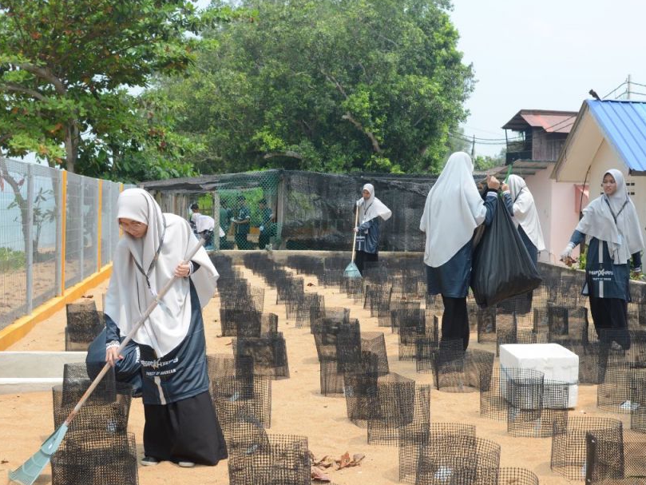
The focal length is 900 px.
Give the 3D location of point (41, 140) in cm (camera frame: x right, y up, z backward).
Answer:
(-566, 206, -1832)

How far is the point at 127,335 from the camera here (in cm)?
465

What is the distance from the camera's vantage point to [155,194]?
22246mm

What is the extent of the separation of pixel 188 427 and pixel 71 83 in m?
16.9

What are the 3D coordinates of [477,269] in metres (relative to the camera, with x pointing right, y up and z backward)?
(1.30, -0.23, -7.52)

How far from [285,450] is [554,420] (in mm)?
1847

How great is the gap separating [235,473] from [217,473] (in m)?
0.65

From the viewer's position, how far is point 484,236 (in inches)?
297

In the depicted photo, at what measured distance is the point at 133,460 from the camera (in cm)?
404

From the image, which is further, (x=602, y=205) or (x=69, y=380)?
(x=602, y=205)

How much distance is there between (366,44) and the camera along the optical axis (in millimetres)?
29294

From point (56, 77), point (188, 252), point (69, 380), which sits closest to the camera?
point (188, 252)

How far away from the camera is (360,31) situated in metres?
29.3

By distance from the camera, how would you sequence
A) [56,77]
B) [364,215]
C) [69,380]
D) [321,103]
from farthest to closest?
[321,103]
[56,77]
[364,215]
[69,380]

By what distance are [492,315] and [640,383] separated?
3.12 meters

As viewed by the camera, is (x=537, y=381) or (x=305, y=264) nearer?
(x=537, y=381)

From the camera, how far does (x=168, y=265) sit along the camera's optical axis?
184 inches

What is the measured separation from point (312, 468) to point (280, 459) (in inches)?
16.3

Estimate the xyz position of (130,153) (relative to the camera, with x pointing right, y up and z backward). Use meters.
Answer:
(-4.52, 2.09, -21.33)

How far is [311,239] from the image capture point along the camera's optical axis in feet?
69.1

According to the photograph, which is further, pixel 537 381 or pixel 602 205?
pixel 602 205

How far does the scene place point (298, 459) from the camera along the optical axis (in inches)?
162

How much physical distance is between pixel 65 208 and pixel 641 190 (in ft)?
31.7
